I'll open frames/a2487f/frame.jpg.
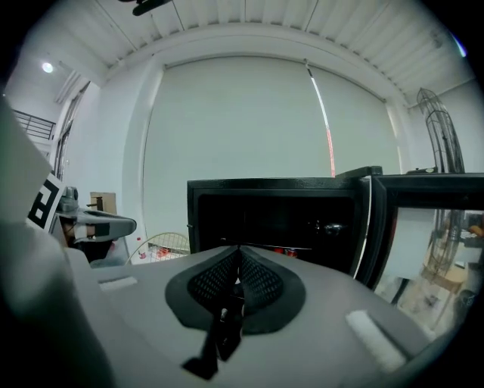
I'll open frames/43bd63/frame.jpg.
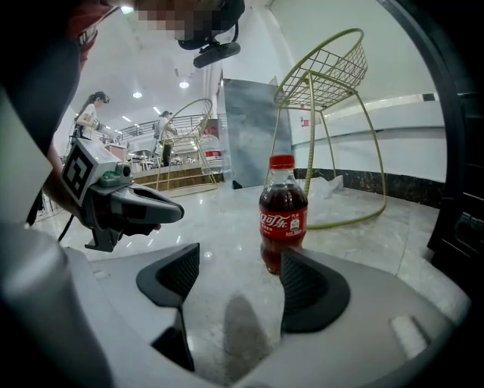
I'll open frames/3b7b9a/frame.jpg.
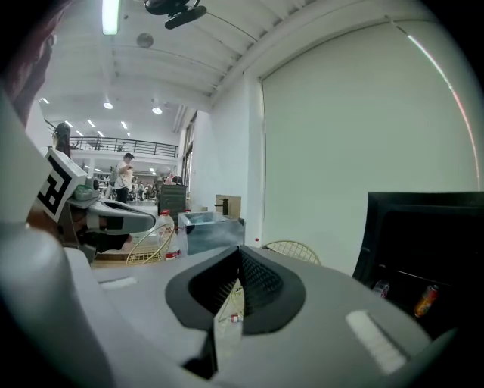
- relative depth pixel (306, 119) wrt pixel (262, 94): -0.387 meters
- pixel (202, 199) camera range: 2.009 meters
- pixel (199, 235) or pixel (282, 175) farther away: pixel (282, 175)
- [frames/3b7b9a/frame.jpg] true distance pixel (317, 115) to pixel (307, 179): 0.514 meters
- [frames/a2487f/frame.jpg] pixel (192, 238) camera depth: 0.260 meters
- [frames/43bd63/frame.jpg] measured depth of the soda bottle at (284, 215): 0.112 meters
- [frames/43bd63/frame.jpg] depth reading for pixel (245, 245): 0.209 meters
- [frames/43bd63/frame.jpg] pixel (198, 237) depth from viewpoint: 0.247 meters
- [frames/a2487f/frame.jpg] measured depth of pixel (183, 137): 0.863 meters
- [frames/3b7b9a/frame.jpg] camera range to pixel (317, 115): 0.704 meters
